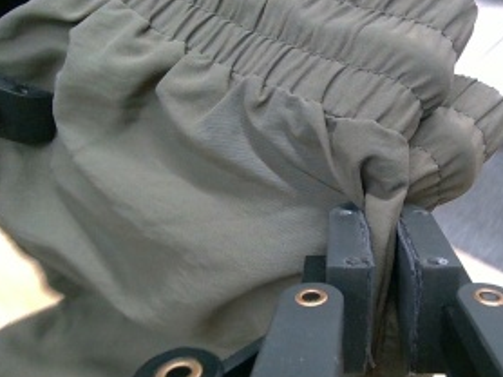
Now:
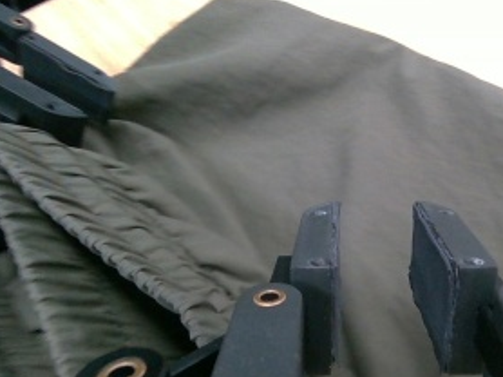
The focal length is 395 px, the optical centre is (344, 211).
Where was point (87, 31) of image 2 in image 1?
out of view
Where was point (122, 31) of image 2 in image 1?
out of view
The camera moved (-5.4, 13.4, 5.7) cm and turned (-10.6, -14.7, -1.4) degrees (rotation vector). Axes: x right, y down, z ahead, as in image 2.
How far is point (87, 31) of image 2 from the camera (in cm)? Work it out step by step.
Match in image 1: out of view, so can't triangulate
Estimated depth ≈ 33.5 cm
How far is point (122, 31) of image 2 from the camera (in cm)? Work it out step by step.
Match in image 1: out of view, so can't triangulate
Estimated depth ≈ 32.4 cm
